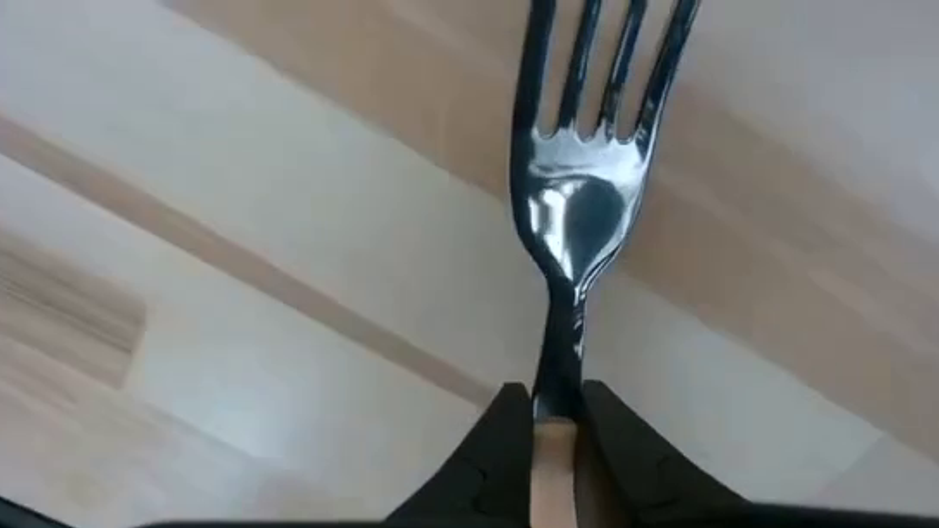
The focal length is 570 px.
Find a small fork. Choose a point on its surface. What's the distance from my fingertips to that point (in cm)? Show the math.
Where the fingertips would meet: pixel (529, 410), depth ≈ 10.9 cm
Small fork: pixel (577, 173), depth ≈ 10.0 cm
Forward = object depth - fingertip depth = 10.0 - 10.9 = -0.9 cm
Right of the fingertips ≈ 0.8 cm
Down from the fingertips ≈ -4.4 cm
Total distance = sqrt(forward^2 + right^2 + down^2) = sqrt((-0.9)^2 + 0.8^2 + (-4.4)^2) = 4.6 cm
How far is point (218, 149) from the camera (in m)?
0.119
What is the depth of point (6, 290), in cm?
14.0
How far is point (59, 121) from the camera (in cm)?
11.9
